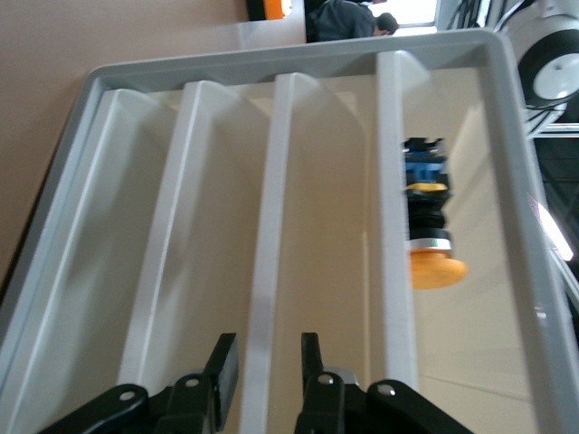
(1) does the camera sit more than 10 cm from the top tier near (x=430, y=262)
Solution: Yes
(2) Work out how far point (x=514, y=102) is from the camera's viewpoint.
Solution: 19.2 cm
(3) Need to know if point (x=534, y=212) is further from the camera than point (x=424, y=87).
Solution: No
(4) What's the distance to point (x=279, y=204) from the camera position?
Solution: 19.7 cm
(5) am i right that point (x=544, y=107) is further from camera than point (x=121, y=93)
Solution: Yes
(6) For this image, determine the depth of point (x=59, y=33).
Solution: 23.7 cm
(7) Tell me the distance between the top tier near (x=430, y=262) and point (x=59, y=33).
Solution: 27.8 cm
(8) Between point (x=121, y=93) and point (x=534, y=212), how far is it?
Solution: 27.3 cm
